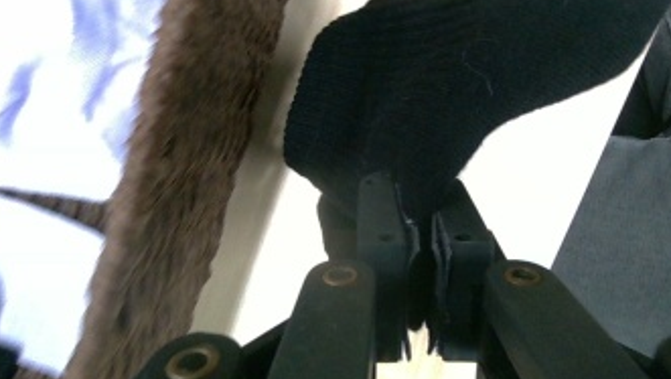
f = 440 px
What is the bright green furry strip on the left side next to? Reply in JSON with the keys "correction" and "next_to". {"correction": "The furry strip is brown, not bright green.", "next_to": "white fabric on its left"}
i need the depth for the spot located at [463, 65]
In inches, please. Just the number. 4.1
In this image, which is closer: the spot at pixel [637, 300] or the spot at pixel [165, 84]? spot at pixel [165, 84]
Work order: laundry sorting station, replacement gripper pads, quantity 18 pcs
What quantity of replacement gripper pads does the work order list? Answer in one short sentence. The work order lists 18 pcs.
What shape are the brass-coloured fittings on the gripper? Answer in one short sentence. They are round, like small rings.
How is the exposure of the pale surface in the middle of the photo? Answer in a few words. Very bright and overexposed.
